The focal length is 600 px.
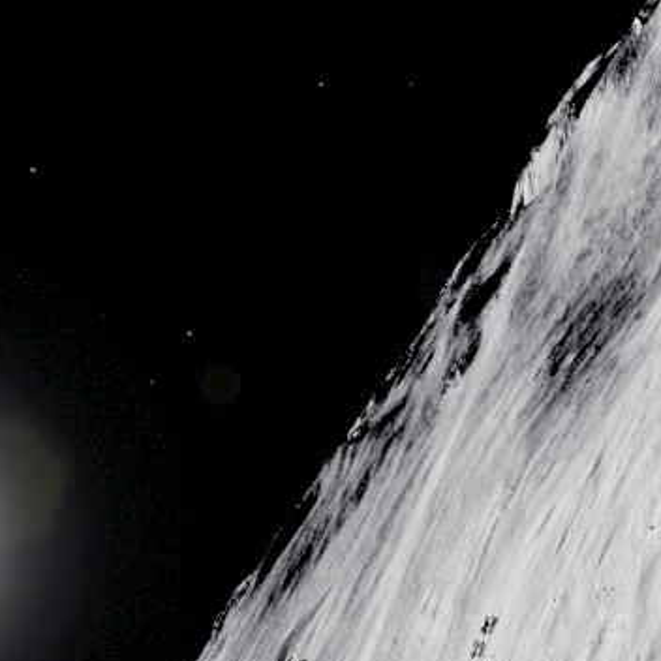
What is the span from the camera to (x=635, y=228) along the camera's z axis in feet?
162

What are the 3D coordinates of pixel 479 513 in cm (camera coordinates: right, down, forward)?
(762, 933, 3048)

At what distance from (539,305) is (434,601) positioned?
5259 centimetres

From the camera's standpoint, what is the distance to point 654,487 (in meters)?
8.81

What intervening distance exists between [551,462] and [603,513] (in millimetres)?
11330

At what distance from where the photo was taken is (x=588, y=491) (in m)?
13.6

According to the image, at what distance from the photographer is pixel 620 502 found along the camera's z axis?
10.3 meters

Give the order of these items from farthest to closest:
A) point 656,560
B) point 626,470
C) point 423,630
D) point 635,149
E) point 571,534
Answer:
point 635,149, point 423,630, point 571,534, point 626,470, point 656,560

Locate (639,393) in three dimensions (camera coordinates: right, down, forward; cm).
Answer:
(761, 156, 1491)

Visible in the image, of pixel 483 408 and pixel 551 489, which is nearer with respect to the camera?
pixel 551 489

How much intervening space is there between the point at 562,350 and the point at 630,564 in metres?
33.7

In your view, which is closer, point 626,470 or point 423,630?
point 626,470

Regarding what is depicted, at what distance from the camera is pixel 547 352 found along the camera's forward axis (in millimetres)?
45528

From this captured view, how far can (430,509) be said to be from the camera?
51220 mm

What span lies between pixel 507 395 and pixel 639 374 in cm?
3216

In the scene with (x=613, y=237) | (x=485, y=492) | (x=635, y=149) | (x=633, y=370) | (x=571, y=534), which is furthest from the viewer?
(x=635, y=149)

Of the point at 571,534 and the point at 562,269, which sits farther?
the point at 562,269

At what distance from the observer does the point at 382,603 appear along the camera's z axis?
56672 mm

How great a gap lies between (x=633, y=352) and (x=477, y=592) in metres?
10.5

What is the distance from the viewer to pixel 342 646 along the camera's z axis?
225ft

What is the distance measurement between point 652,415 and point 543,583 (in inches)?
163

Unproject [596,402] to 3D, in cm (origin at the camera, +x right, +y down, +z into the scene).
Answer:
(934, 256, 2124)

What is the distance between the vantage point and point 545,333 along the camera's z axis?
55236mm
